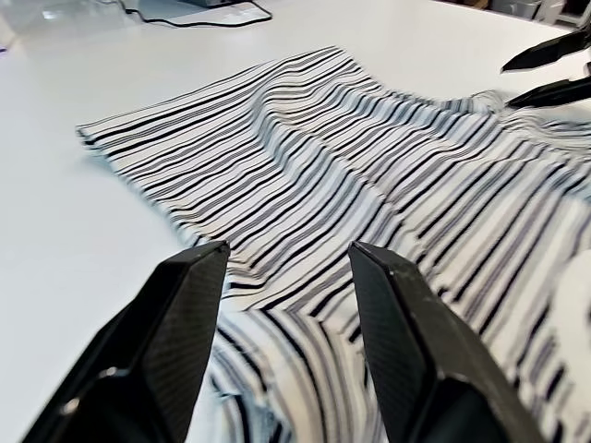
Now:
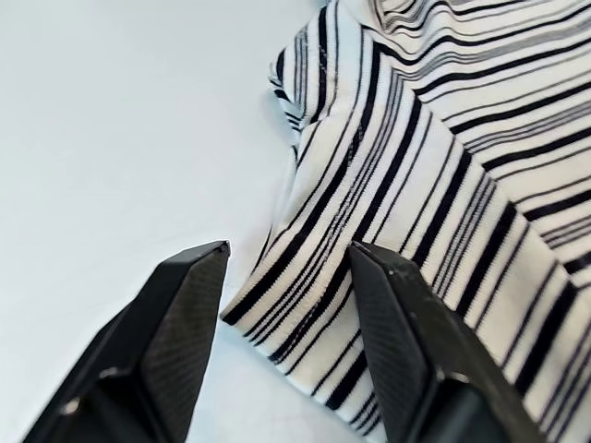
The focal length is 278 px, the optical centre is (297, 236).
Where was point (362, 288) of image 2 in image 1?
on the gripper
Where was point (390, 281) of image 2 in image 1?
on the gripper
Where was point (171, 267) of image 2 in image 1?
on the gripper
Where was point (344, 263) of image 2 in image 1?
moved
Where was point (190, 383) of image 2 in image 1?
on the gripper
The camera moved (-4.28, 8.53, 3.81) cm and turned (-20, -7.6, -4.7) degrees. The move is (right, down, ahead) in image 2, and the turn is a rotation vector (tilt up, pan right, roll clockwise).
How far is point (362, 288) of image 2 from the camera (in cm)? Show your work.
Same point in image 1: it moves with the camera, so can't triangulate
Depth by eye ≈ 7.8 cm
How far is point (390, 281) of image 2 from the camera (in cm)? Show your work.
Same point in image 1: it moves with the camera, so can't triangulate
Depth by eye ≈ 6.6 cm
